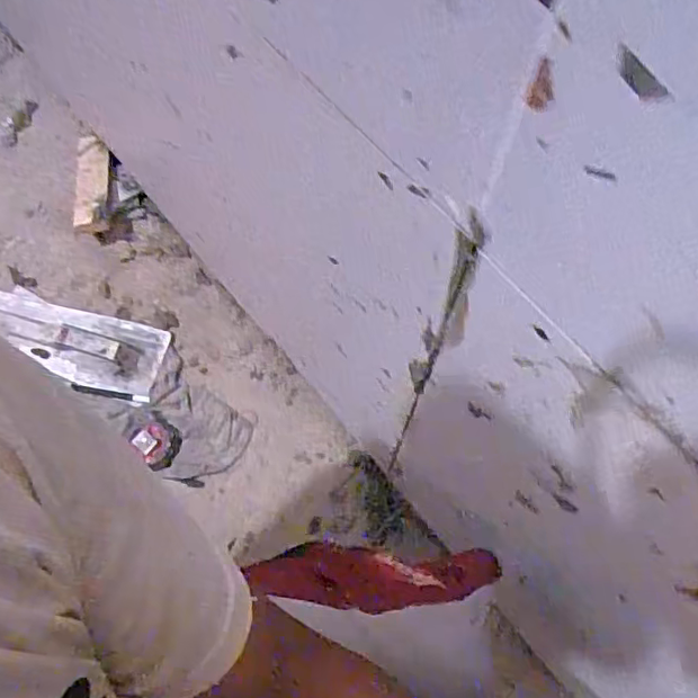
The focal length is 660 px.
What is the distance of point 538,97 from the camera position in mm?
210

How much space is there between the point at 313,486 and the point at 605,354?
2.213 ft

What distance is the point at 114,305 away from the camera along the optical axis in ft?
3.31

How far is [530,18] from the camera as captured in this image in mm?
194

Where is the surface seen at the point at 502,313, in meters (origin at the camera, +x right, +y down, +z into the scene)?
(0.074, -0.017, 0.318)

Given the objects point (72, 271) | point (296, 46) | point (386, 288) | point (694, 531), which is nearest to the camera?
point (694, 531)

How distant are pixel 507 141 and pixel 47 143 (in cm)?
103.7

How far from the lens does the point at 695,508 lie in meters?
0.28

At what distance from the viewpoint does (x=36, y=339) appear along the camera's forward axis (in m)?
0.92

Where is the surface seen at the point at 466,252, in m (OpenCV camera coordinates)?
(0.055, -0.045, 0.311)

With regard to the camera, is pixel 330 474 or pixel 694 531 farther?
pixel 330 474

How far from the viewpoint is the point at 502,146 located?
0.24m

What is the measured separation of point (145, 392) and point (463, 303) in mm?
674

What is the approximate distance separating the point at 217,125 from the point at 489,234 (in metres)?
0.31

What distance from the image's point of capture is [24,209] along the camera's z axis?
3.474ft

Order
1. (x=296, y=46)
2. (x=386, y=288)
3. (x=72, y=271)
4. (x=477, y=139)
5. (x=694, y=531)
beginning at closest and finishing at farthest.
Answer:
(x=477, y=139) < (x=694, y=531) < (x=296, y=46) < (x=386, y=288) < (x=72, y=271)

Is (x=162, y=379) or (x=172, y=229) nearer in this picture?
(x=162, y=379)

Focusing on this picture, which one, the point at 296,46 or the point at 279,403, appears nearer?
the point at 296,46

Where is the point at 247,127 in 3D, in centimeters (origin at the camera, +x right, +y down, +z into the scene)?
(-7.2, -15.6, 46.9)

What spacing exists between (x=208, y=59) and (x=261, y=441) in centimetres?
58.1

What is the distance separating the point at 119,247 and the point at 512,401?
80.1 centimetres

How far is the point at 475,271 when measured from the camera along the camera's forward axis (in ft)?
1.03

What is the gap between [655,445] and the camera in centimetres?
28.0
